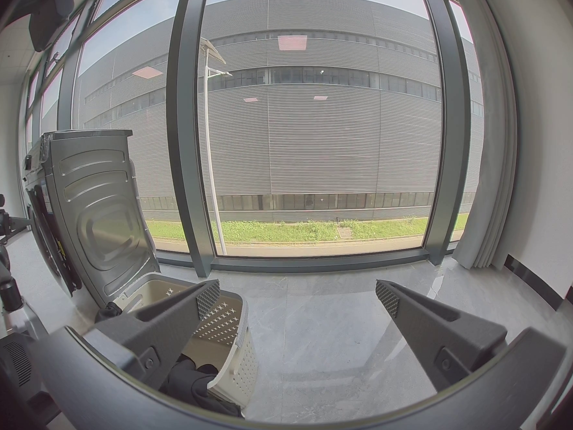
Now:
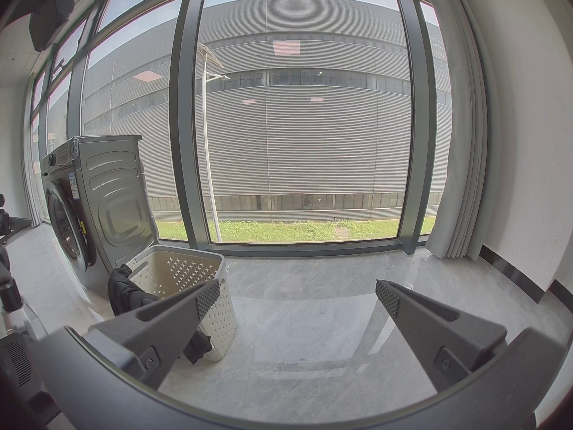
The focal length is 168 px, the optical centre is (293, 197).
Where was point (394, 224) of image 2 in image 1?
[420, 233]
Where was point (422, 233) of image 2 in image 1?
[450, 242]
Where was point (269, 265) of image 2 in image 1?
[287, 283]
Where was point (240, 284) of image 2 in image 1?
[255, 309]
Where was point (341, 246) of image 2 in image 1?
[365, 258]
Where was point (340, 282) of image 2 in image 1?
[371, 302]
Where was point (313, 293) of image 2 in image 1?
[342, 317]
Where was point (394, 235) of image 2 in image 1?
[419, 244]
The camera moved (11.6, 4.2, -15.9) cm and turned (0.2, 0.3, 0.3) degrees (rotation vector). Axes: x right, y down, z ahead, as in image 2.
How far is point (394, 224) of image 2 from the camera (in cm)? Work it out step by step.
In image 1: (420, 233)
Lens distortion: too large to triangulate
Depth by eye ≈ 114.2 cm
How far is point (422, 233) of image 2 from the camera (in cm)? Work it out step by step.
In image 1: (450, 242)
Lens distortion: too large to triangulate
Depth by eye ≈ 110.2 cm
